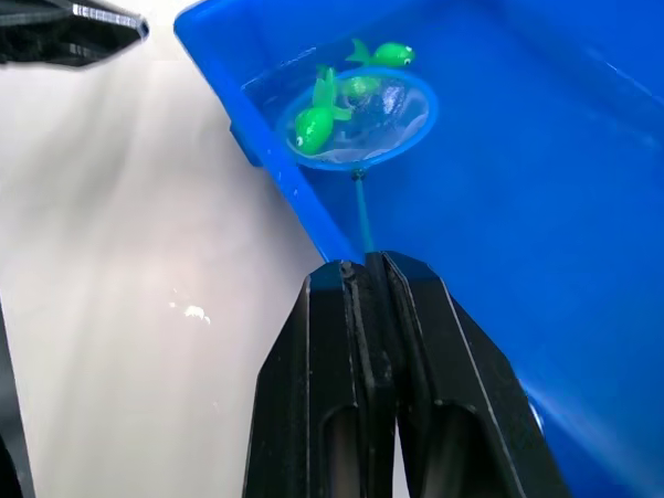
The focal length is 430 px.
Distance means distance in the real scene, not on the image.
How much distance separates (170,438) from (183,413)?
12 mm

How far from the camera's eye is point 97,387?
21.9 cm

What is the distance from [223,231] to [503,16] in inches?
8.42

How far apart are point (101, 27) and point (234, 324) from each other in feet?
0.471

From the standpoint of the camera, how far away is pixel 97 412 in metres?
0.212

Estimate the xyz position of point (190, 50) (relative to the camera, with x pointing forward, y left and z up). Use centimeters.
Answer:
(20.5, 6.7, 9.4)

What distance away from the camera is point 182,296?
9.21 inches

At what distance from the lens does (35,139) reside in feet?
1.031

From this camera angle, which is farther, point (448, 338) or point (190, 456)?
point (190, 456)

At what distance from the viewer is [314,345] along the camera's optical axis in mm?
63

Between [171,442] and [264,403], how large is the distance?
0.169 metres

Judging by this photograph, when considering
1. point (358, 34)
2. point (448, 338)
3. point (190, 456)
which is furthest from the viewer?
point (358, 34)

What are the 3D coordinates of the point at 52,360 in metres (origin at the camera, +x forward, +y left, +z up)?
(0.229, 0.149, -0.059)

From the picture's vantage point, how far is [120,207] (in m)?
0.274

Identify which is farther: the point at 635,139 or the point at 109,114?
the point at 109,114

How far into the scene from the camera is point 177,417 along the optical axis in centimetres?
20.4

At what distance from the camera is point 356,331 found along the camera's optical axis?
0.067 meters
